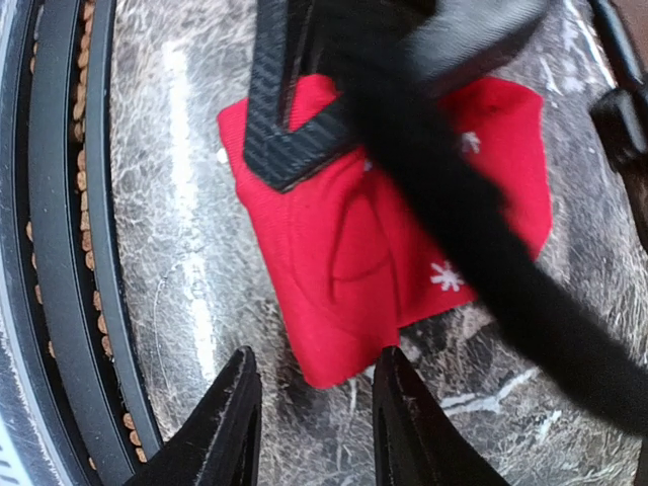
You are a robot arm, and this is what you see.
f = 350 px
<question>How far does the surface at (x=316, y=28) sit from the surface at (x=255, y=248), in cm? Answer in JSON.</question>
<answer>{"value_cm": 6.9}</answer>
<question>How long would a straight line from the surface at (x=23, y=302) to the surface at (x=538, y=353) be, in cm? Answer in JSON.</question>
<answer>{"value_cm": 21.5}</answer>
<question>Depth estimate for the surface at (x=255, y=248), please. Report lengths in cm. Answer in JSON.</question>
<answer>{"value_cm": 11.2}</answer>
